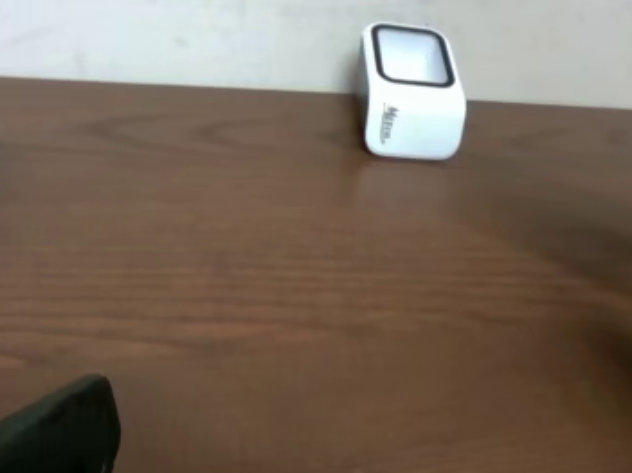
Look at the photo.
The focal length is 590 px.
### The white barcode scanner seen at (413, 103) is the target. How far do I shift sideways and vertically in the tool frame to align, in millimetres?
18 mm to the right; 70 mm down

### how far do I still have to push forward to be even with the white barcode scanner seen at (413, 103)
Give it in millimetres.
414 mm

